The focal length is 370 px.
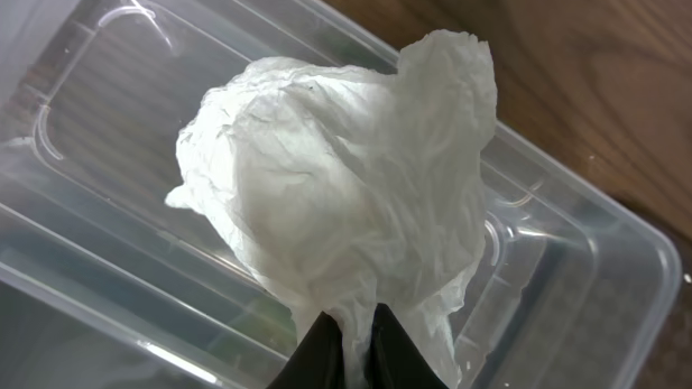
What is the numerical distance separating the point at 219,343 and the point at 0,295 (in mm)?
124

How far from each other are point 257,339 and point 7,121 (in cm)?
19.1

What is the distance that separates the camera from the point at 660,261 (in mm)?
258

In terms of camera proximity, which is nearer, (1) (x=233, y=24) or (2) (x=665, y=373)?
(1) (x=233, y=24)

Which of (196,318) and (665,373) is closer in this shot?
(196,318)

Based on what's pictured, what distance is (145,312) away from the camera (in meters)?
0.217

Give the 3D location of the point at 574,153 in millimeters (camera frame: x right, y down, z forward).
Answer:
(161, -29, 252)

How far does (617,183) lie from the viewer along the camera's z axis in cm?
25.5

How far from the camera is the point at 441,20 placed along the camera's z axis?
9.53 inches

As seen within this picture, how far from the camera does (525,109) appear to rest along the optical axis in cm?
24.8

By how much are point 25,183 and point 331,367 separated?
0.775 feet

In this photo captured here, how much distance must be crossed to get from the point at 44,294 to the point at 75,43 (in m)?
0.147

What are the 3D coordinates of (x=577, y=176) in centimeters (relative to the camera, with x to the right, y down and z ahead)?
(16.3, -1.3, 25.1)

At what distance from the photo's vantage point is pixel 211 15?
22.4cm

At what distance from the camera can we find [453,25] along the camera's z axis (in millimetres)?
243

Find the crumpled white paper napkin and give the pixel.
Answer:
(350,184)

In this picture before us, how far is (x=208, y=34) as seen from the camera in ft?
0.734

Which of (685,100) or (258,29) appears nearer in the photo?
(258,29)
